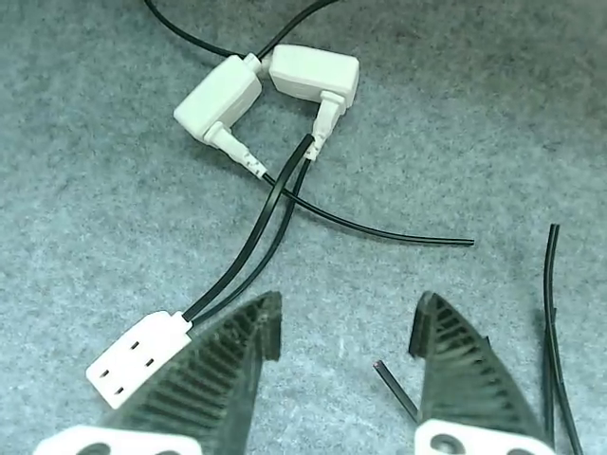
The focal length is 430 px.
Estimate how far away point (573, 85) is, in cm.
26.2
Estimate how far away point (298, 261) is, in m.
0.253
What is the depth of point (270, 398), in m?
0.241
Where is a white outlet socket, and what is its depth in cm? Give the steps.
Position in the image: (133, 360)
Edges: (99, 390), (180, 315)
Apparent size = √((180 − 99)² + (390 − 315)²) = 110 px
Physical size ≈ 5.7 cm
Distance = focal length × physical size / apparent size = 430 × 5.7 / 110 = 22.3 cm
